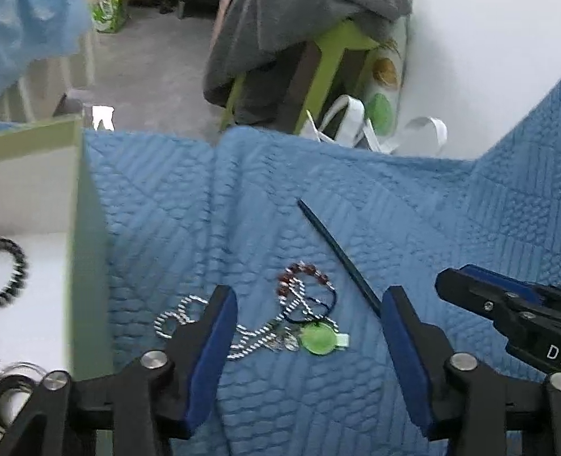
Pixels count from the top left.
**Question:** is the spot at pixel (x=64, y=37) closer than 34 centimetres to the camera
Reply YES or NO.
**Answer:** NO

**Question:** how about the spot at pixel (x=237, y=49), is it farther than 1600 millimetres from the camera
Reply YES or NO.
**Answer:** NO

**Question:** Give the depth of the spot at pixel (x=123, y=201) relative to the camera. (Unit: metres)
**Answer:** 0.268 metres

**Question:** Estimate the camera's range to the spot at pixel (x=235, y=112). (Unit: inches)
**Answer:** 35.3 inches

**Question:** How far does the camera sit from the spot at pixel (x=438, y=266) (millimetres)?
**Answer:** 331 millimetres

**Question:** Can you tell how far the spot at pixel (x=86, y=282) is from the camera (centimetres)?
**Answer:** 14.5 centimetres

